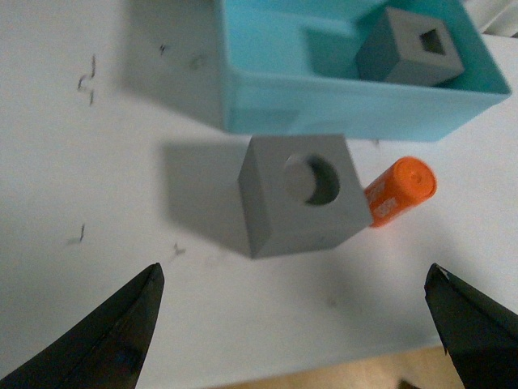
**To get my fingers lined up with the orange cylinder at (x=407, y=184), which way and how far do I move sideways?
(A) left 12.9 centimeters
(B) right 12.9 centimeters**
B

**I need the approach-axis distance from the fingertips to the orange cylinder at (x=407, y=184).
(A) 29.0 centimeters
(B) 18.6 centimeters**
B

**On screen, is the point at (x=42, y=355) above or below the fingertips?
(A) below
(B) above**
A

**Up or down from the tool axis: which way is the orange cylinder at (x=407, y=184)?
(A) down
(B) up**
A

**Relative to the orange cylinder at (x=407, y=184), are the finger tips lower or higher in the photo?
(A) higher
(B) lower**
B

